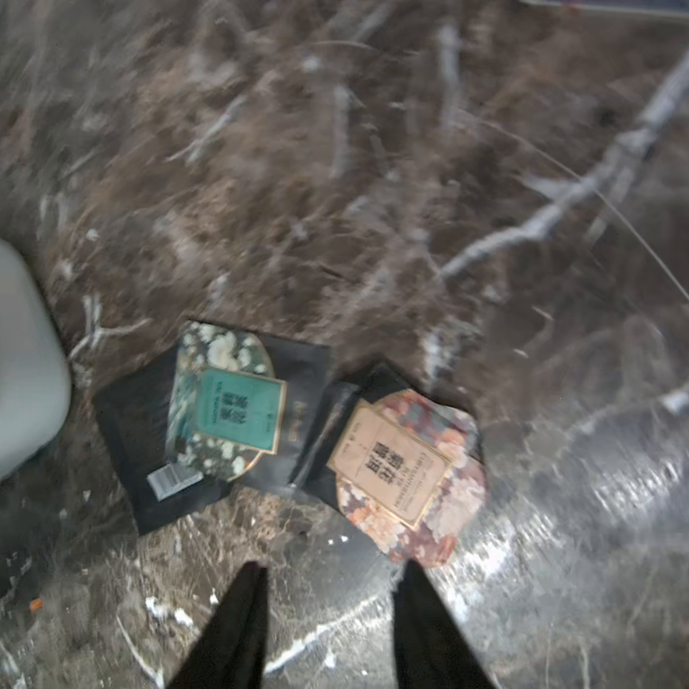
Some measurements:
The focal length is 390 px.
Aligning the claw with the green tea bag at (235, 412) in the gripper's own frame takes 5.1 cm left and 3.4 cm down.
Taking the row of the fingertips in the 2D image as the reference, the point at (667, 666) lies below it.
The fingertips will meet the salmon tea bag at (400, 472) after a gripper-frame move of 3.5 cm right, 4.3 cm down and 8.0 cm forward.
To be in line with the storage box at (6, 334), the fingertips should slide 18.7 cm left.
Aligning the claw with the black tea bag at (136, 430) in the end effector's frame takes 11.7 cm left and 5.8 cm down.
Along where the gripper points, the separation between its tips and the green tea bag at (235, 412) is 11.4 cm.
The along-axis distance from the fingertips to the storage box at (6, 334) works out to 14.1 cm.
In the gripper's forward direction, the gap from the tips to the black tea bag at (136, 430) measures 13.0 cm.
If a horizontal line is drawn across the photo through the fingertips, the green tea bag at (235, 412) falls above it.
